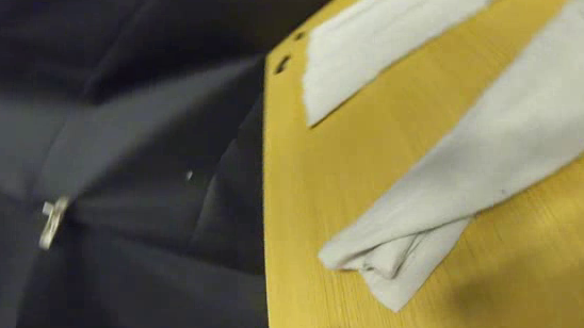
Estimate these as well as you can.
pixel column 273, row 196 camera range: 37.7 centimeters
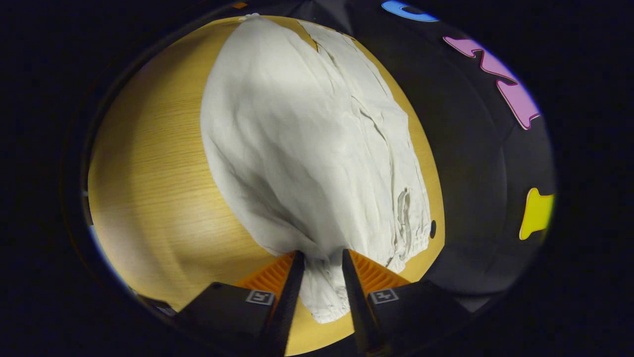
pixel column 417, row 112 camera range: 41.4 centimeters
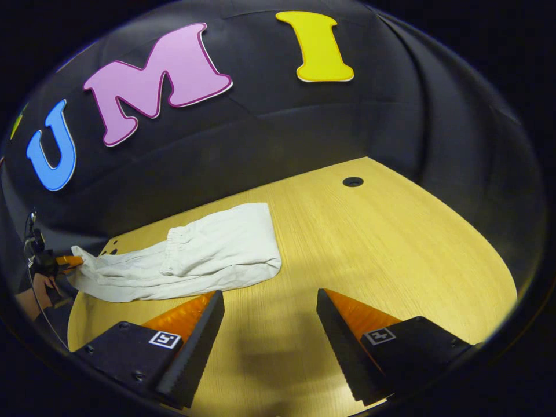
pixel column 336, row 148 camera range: 54.7 centimeters
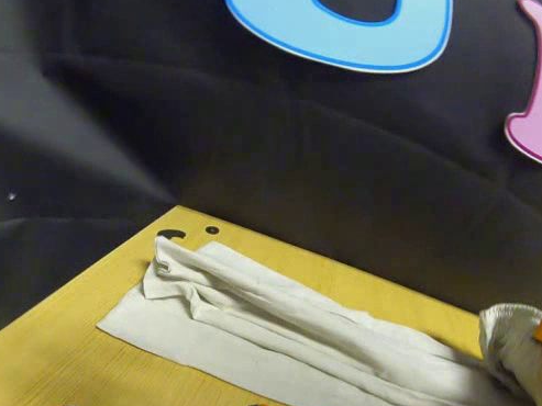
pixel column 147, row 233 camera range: 50.2 centimeters
